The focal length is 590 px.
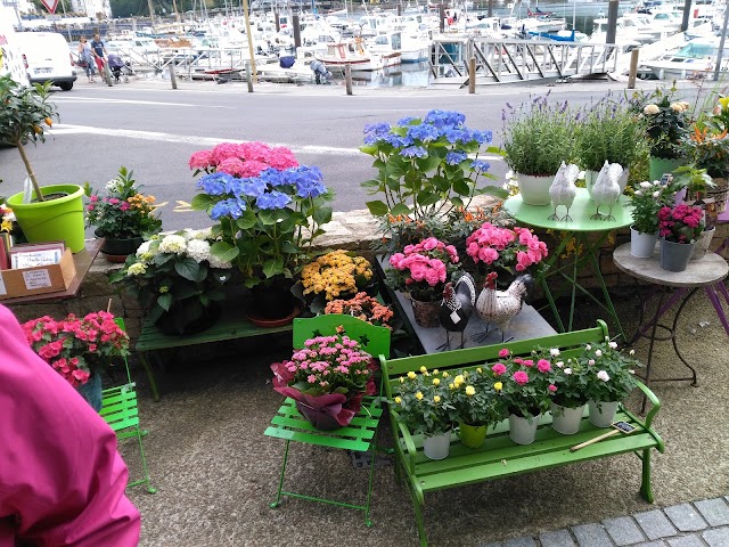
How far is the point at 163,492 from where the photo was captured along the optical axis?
2.82m

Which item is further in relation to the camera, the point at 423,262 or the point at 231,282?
the point at 231,282

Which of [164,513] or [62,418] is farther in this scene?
[164,513]

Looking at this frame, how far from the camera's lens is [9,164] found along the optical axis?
8.50 m

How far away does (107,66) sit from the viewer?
19.1 meters

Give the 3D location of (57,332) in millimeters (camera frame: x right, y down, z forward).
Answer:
(-1470, 281, 2850)

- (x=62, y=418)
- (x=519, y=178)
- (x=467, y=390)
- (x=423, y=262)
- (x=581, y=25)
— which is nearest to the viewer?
(x=62, y=418)

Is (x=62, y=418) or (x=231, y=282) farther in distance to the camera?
(x=231, y=282)

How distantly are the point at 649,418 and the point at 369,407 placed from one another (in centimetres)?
123

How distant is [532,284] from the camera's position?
2973mm

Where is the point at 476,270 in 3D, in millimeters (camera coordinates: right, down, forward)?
(601, -15, 3186)

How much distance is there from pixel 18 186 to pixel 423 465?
6916 millimetres

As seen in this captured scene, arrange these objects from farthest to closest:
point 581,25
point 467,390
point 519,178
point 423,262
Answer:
1. point 581,25
2. point 519,178
3. point 423,262
4. point 467,390

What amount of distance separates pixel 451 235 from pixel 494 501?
142cm

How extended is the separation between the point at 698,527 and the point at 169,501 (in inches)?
91.0

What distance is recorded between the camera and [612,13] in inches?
822

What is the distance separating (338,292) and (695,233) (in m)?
1.86

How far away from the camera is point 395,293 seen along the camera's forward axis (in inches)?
134

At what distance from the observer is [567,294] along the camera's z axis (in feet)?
13.9

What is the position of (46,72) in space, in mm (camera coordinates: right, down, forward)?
(-8174, -5162, 15273)

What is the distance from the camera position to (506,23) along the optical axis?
39.9 m

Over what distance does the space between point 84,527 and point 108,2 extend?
7457cm

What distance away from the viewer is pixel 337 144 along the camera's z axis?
9156mm
